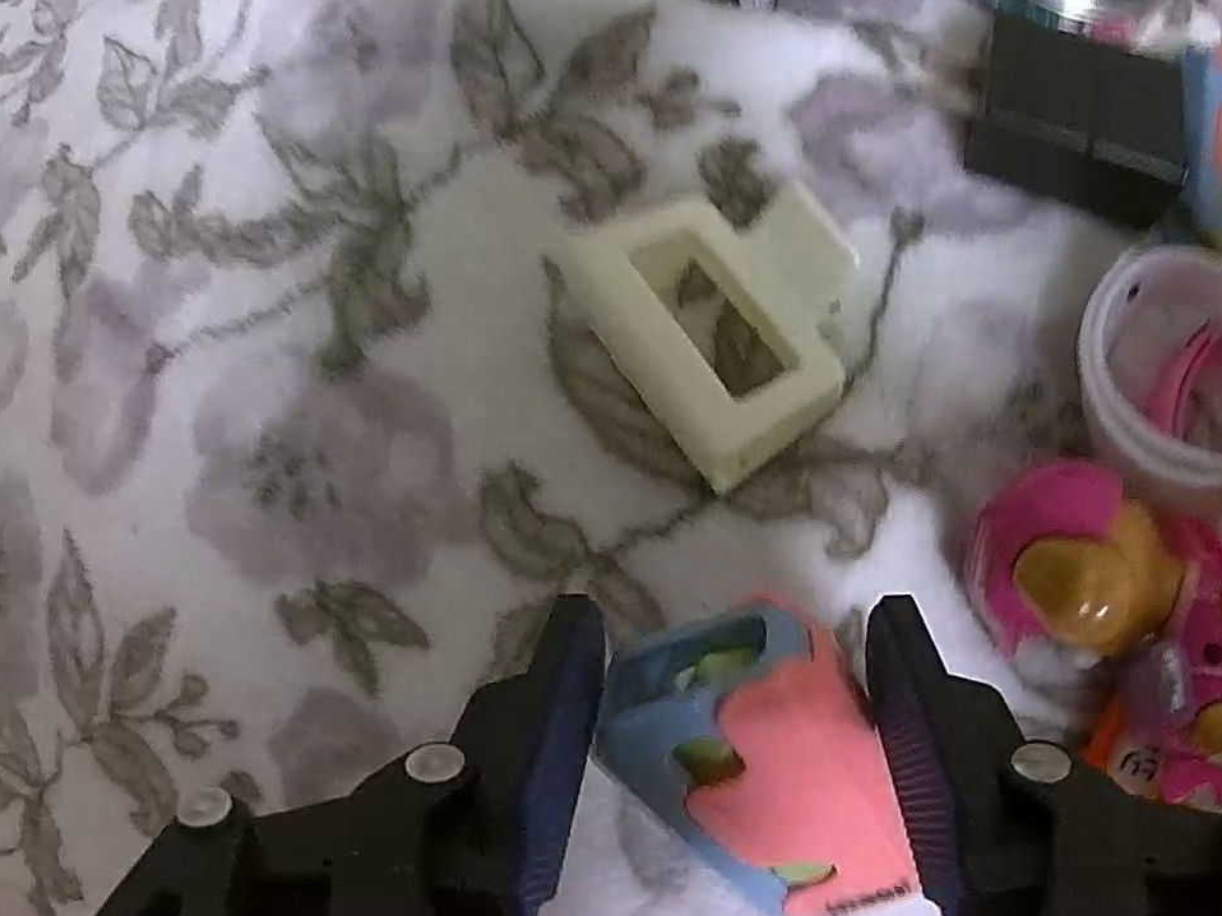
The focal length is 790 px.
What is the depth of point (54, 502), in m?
0.159
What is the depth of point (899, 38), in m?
0.190
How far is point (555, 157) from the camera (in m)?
0.181
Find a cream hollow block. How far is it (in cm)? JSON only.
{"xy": [706, 314], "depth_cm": 17.2}
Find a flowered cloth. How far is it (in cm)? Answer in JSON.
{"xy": [195, 422], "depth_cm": 16.4}
